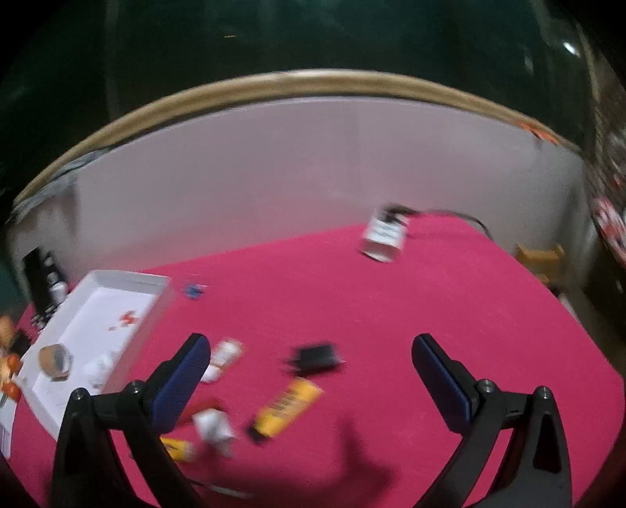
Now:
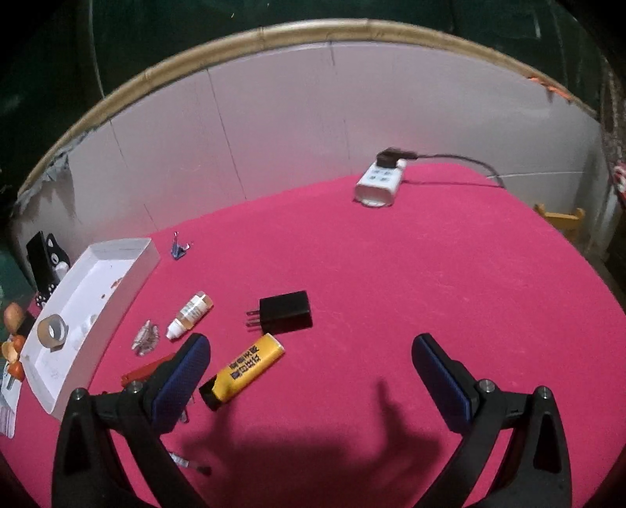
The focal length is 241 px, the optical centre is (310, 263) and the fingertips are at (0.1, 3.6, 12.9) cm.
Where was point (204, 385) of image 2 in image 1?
[249, 424]
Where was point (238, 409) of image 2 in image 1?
[281, 443]
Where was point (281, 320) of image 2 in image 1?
[314, 367]
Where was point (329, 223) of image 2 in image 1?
[342, 274]
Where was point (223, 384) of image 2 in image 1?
[265, 422]
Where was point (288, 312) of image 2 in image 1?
[322, 361]
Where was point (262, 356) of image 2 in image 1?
[301, 397]
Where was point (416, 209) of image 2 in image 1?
[417, 261]
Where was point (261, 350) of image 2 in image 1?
[299, 392]
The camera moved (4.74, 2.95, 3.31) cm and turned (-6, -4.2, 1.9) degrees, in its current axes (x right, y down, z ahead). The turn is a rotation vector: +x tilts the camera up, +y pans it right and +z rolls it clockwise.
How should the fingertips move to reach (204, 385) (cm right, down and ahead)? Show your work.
In image 1: (249, 424)
Lens distortion: too large to triangulate
Depth ≈ 15.8 cm
Right of the camera ≈ -8.3 cm
Down from the camera ≈ 9.5 cm
From the fingertips = (right, down, depth) − fingertips = (-8.3, 9.5, 15.8) − (0.1, 3.6, 12.9) = (-8.4, 5.9, 2.9) cm
Between the fingers? no
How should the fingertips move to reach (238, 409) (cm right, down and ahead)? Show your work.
In image 1: (281, 443)
Lens distortion: too large to triangulate
Depth ≈ 15.3 cm
Right of the camera ≈ -5.5 cm
Down from the camera ≈ 11.1 cm
From the fingertips = (right, down, depth) − fingertips = (-5.5, 11.1, 15.3) − (0.1, 3.6, 12.9) = (-5.6, 7.5, 2.4) cm
Between the fingers? no
